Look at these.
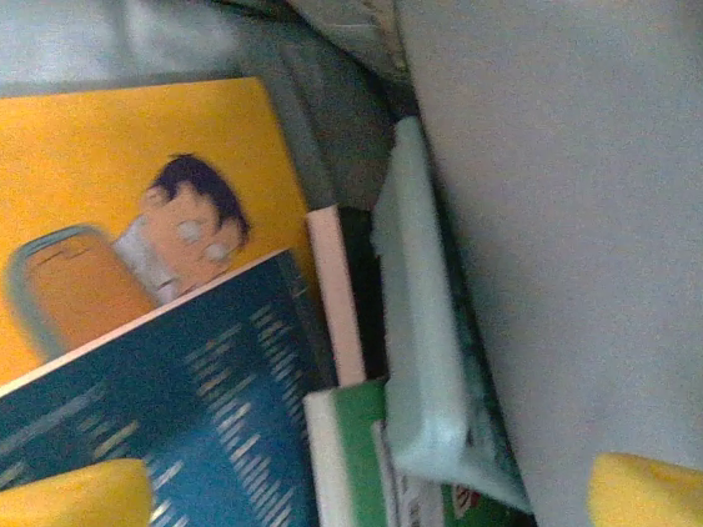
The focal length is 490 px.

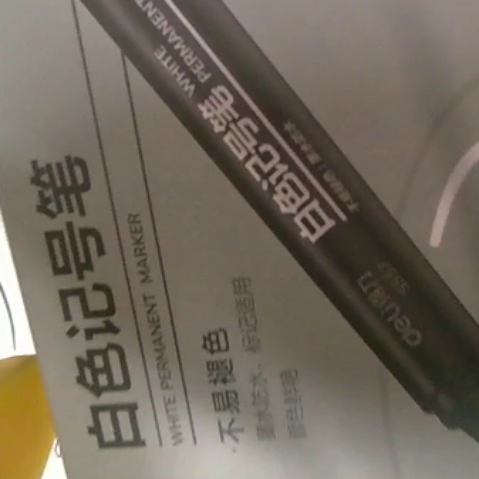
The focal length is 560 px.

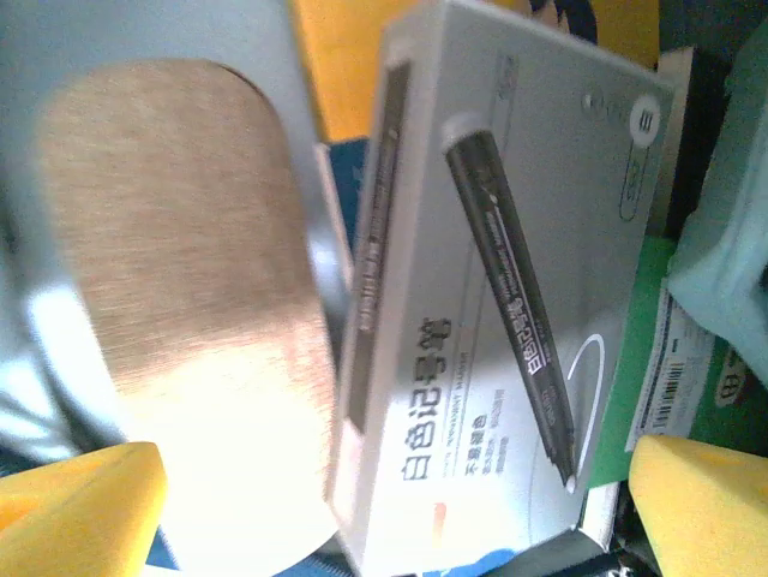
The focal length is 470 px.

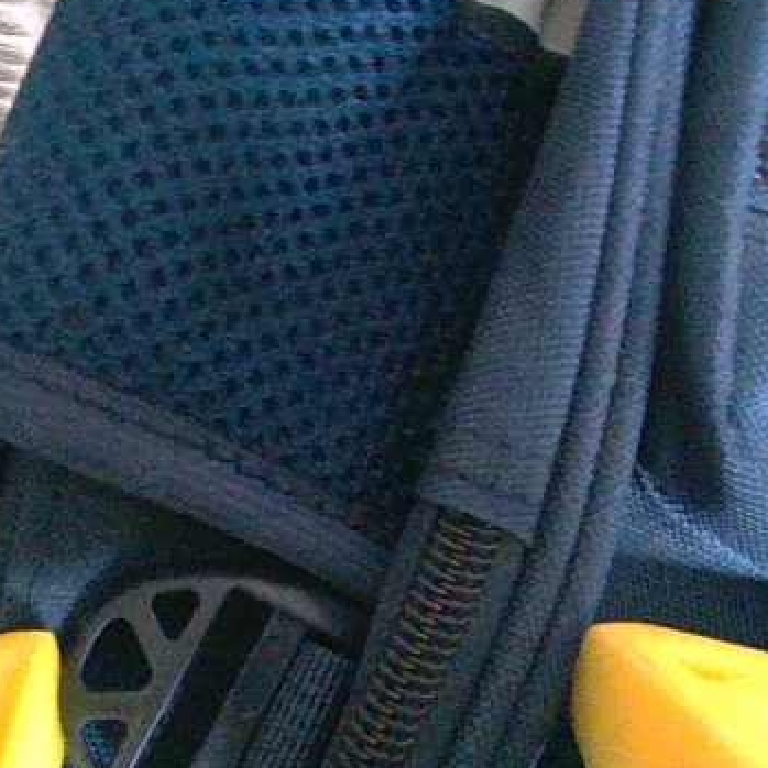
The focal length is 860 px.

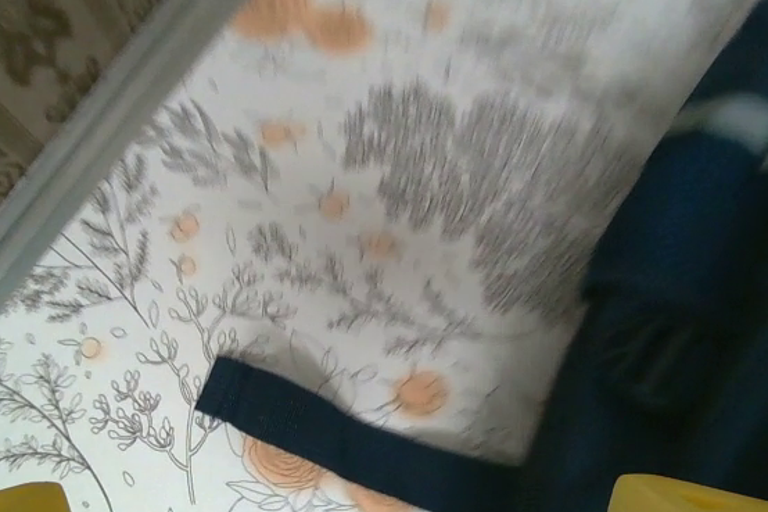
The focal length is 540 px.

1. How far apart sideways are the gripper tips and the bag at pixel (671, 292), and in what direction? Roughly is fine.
Right 5 inches
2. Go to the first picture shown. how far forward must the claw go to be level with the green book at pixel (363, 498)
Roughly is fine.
About 2 inches
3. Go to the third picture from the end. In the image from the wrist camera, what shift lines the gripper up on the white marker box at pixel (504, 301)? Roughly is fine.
Right 1 inch, up 1 inch
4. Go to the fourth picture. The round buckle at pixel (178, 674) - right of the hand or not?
No
